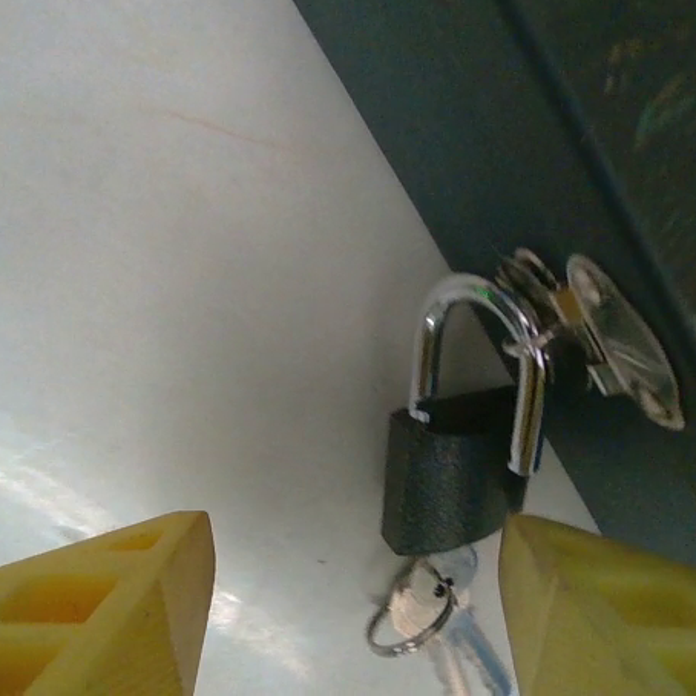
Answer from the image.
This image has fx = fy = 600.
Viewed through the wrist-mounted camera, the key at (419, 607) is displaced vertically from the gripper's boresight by 5cm down.
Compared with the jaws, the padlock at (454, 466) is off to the right.
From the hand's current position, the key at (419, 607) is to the right.
